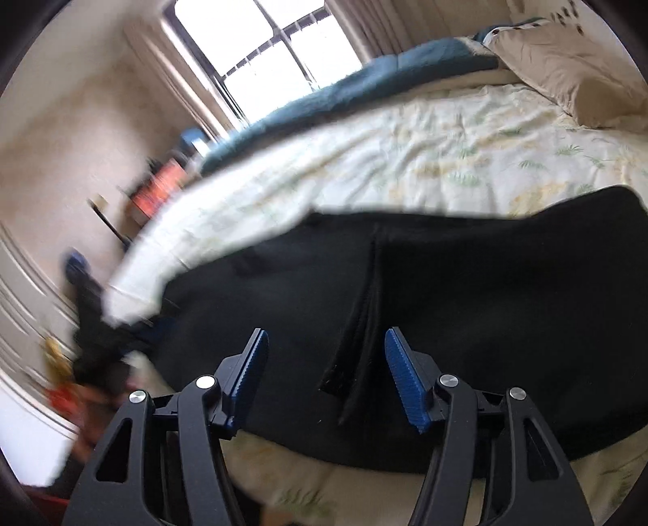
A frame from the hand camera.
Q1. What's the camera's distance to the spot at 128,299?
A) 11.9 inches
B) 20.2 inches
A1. B

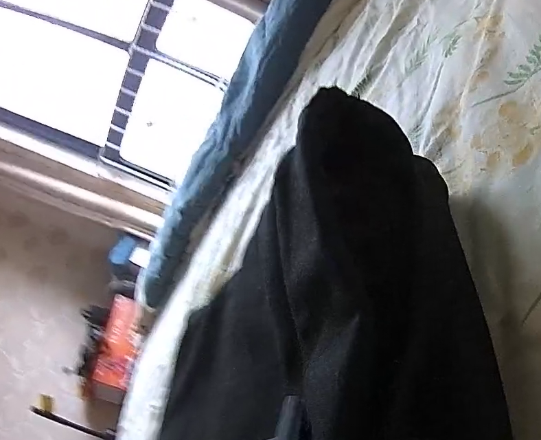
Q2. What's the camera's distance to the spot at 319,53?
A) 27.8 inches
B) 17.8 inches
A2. A

